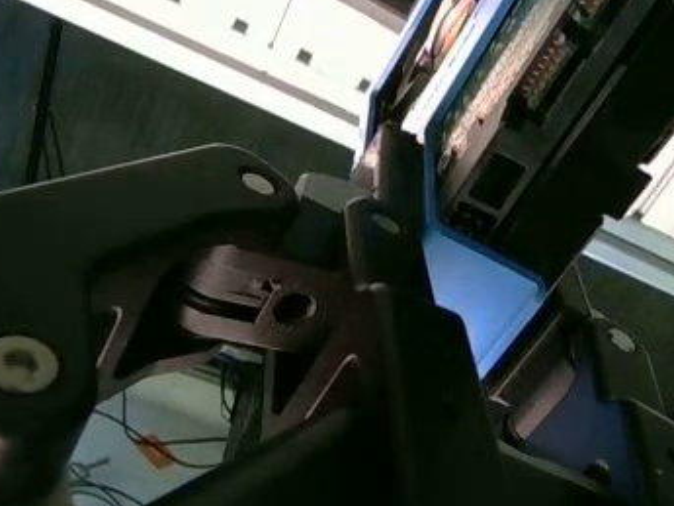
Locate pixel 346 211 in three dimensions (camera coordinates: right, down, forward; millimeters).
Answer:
(2, -6, 115)

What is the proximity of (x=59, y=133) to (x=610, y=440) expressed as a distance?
1.428 meters

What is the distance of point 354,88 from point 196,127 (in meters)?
0.957

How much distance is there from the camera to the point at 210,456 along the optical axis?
5.041 feet

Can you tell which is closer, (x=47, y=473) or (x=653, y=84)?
(x=47, y=473)

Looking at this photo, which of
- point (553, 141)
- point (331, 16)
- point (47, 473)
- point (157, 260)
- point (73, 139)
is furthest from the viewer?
point (73, 139)

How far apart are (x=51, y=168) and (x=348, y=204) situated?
1.422 metres

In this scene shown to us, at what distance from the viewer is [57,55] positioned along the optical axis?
1331 millimetres

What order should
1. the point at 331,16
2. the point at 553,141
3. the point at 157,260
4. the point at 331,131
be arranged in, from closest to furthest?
the point at 157,260 → the point at 553,141 → the point at 331,16 → the point at 331,131

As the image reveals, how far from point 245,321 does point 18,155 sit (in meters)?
1.447

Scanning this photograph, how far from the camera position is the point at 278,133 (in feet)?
4.515

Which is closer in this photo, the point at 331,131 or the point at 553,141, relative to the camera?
the point at 553,141

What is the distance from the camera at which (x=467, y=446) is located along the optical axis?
0.258ft

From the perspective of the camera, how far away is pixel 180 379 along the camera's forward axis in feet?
4.737

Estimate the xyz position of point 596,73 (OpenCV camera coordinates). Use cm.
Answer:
(3.9, -2.7, 11.4)

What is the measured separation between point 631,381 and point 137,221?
0.073 metres

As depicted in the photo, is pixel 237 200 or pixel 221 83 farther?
pixel 221 83

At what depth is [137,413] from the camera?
58.92 inches

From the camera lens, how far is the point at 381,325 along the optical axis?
0.296ft

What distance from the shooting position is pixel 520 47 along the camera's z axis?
12.7 cm

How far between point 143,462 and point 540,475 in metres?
1.570

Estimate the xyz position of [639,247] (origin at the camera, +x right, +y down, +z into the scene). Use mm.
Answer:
(205, -4, 508)

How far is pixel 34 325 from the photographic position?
0.247ft
